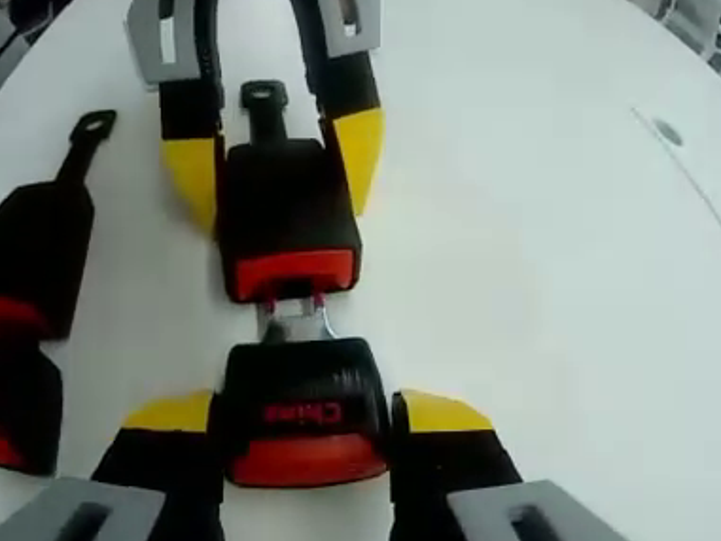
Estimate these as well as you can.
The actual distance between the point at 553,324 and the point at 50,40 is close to 479 millimeters.
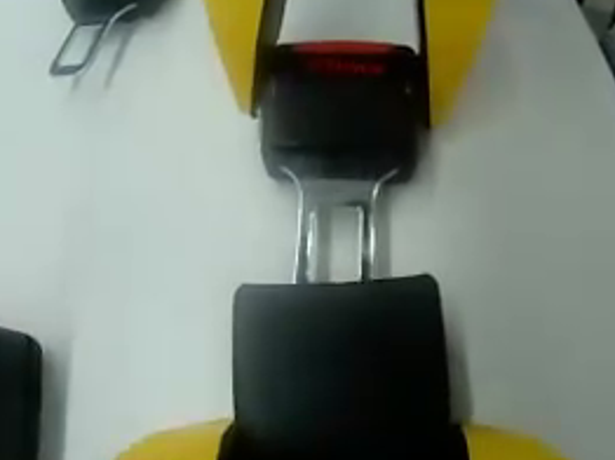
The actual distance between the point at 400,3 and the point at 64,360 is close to 187 millimeters.
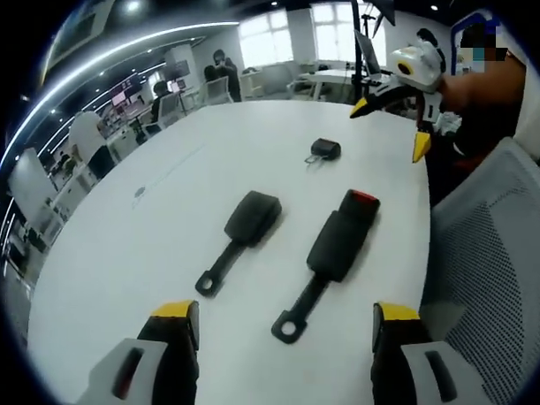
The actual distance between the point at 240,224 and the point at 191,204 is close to 138 millimeters.
